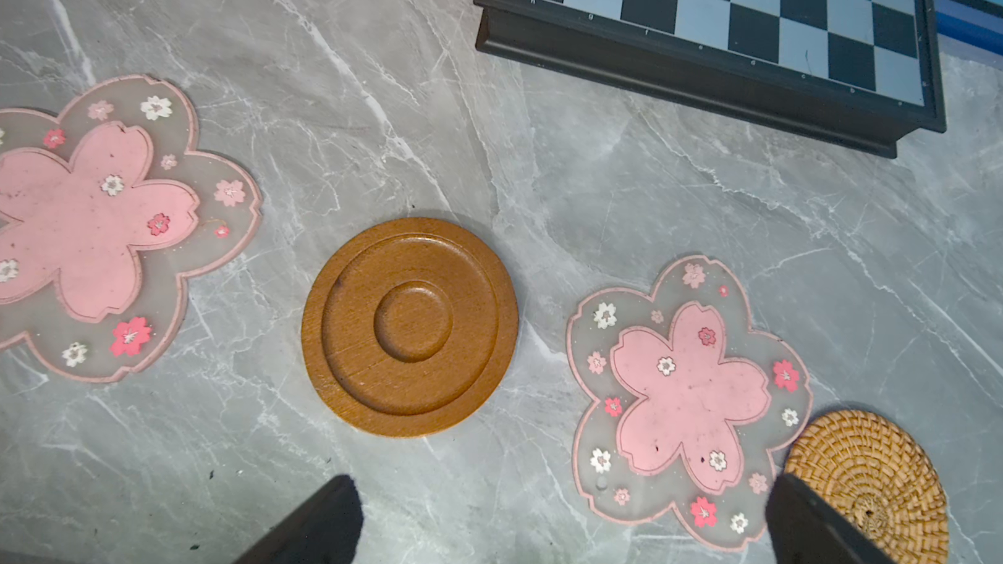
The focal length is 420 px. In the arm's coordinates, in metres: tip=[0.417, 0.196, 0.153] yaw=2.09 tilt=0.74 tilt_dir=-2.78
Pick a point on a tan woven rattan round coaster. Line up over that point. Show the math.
Tan woven rattan round coaster: pixel (863, 464)
Going straight down, the gripper lands at: (521, 427)
Offset right in the image ≈ 0.204 m
Offset up in the image ≈ -0.023 m
Image right, in the arm's axes = (cos(yaw), sin(yaw)) = (cos(2.09), sin(2.09)) = (-0.496, 0.868)
Image up, in the arm's axes = (-sin(yaw), cos(yaw)) = (-0.868, -0.496)
Move = offset right × image right + offset up × image up = 0.204 × (-0.496, 0.868) + (-0.023) × (-0.868, -0.496) = (-0.081, 0.188) m
Target = tip + move = (0.417, 0.196) + (-0.081, 0.188) = (0.336, 0.384) m
Distance to move = √((-0.081)² + 0.188²) = 0.205 m
Lined up to begin with (within 0.02 m)? 0.205 ≥ 0.02, so no
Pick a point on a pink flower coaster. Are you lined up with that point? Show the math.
Pink flower coaster: pixel (694, 384)
Going straight down, the gripper lands at: (521, 427)
Offset right in the image ≈ 0.102 m
Offset up in the image ≈ 0.021 m
Image right, in the arm's axes = (cos(yaw), sin(yaw)) = (cos(2.09), sin(2.09)) = (-0.496, 0.868)
Image up, in the arm's axes = (-sin(yaw), cos(yaw)) = (-0.868, -0.496)
Move = offset right × image right + offset up × image up = 0.102 × (-0.496, 0.868) + 0.021 × (-0.868, -0.496) = (-0.069, 0.078) m
Target = tip + move = (0.417, 0.196) + (-0.069, 0.078) = (0.348, 0.274) m
Distance to move = √((-0.069)² + 0.078²) = 0.104 m
Lined up (within 0.02 m)? 0.104 ≥ 0.02, so no
